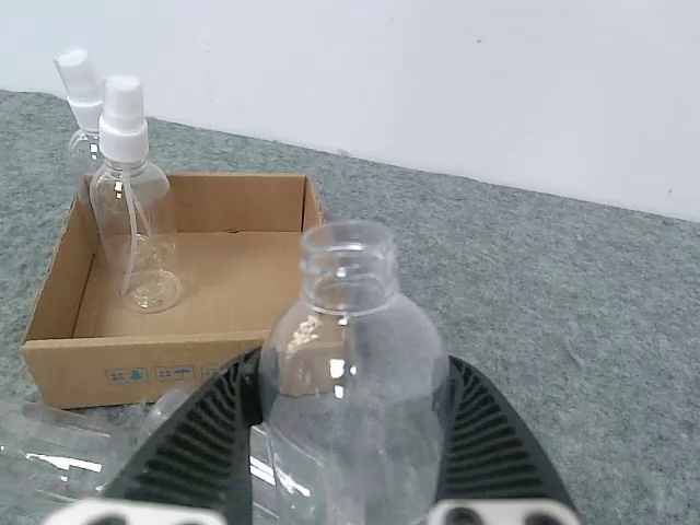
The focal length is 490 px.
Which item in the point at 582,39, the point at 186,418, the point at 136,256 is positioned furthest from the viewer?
the point at 582,39

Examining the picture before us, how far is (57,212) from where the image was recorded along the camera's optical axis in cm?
49.1

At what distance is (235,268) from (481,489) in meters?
0.39

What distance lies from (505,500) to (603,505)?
32.8 centimetres

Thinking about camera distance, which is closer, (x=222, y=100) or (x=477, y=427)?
(x=477, y=427)

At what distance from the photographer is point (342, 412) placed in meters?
0.11

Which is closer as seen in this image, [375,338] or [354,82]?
[375,338]

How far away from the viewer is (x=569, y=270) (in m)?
0.52

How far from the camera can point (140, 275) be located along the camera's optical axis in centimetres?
38.1

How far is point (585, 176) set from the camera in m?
0.62

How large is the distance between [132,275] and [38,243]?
0.14 m

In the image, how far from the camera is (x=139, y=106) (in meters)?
0.32

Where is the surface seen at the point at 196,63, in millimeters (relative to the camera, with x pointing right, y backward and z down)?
(-189, -574, -231)

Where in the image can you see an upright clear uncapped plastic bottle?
(350, 329)

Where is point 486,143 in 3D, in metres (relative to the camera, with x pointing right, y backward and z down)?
(0.156, -0.609, -0.148)

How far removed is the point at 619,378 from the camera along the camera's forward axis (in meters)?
0.43

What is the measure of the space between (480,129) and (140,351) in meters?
0.46

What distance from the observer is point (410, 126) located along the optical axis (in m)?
0.61
